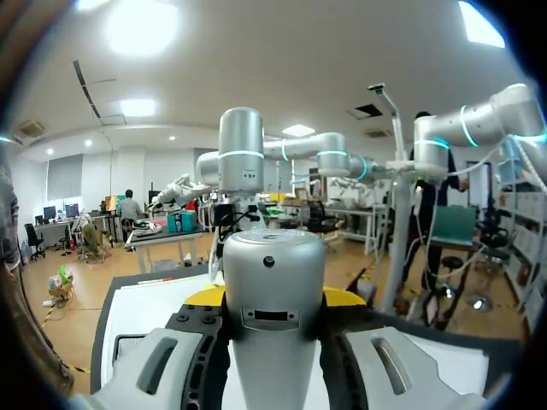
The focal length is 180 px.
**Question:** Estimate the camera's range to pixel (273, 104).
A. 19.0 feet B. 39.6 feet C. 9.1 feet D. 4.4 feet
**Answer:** C.

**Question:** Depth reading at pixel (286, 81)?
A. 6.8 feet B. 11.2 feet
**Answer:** A.

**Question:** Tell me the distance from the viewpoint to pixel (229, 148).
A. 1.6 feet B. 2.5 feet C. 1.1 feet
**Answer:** C.

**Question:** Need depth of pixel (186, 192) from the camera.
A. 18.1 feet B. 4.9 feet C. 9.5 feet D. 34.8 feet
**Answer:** B.

